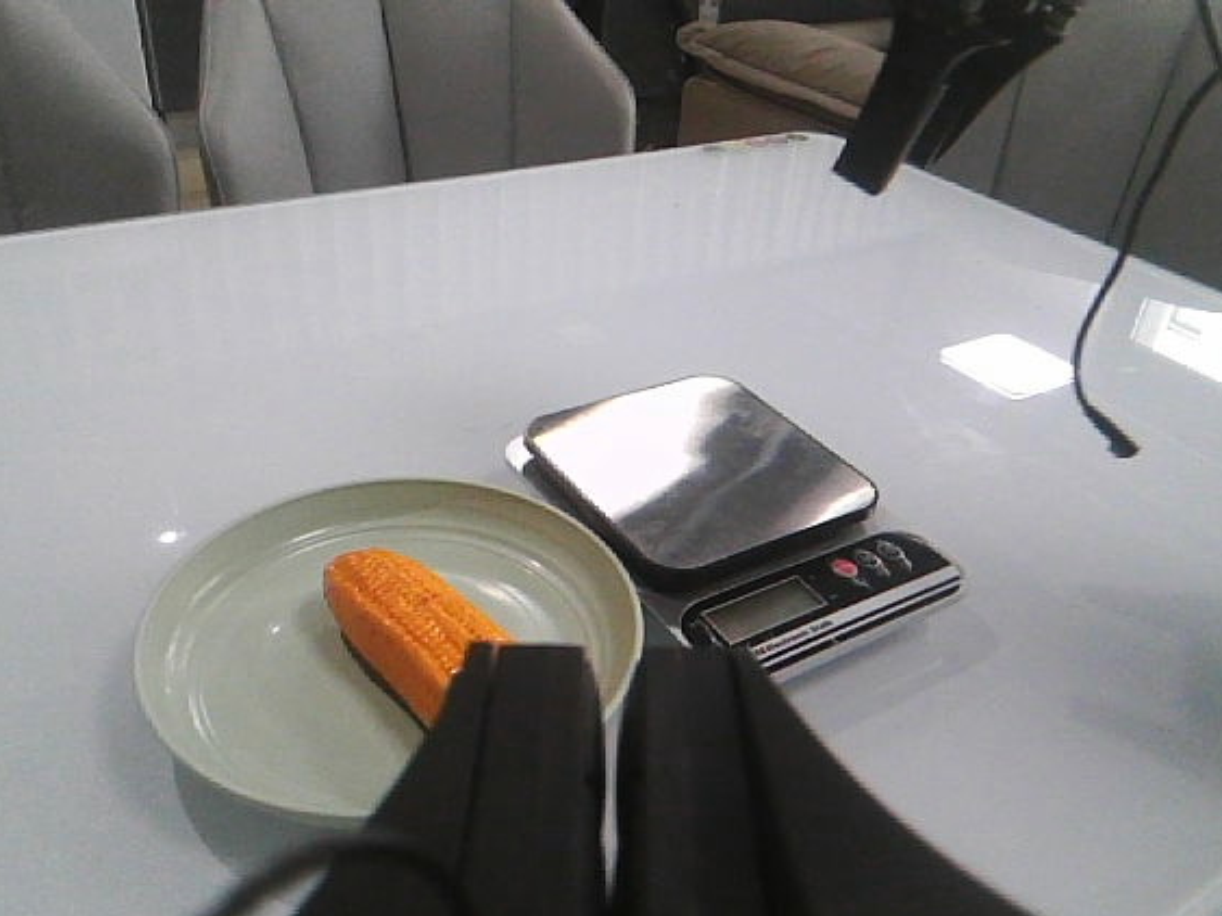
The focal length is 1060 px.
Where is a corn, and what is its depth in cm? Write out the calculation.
Position in the image: (411, 628)
Opposite edges: (364, 660), (442, 578)
Apparent size = sqrt((442 - 364)^2 + (660 - 578)^2) = 113 px
True size: about 4.4 cm
Distance = focal length * true size / apparent size = 1060 * 4.4 / 113 = 41.3 cm
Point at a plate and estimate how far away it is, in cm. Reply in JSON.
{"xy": [257, 695], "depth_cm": 41.9}
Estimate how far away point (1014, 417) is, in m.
0.670
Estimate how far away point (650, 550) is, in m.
0.466
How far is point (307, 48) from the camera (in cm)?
113.7
